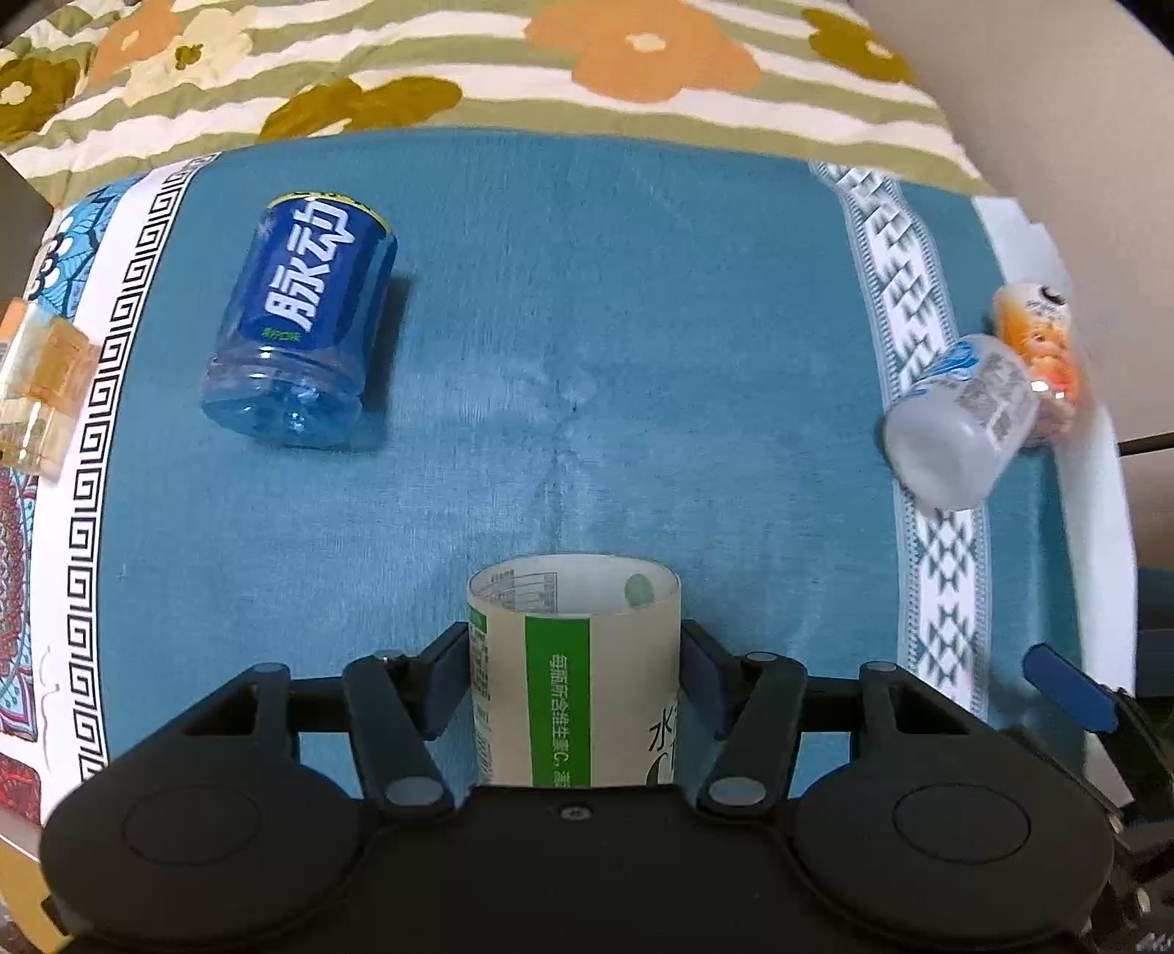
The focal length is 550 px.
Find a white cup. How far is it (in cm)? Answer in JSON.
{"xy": [572, 637], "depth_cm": 12.0}
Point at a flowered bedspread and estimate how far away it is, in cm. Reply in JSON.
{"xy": [805, 97], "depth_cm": 49.3}
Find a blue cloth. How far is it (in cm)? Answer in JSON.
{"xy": [625, 349], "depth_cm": 23.0}
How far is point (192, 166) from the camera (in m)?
0.23
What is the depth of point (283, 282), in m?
0.16
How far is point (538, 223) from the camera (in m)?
0.24
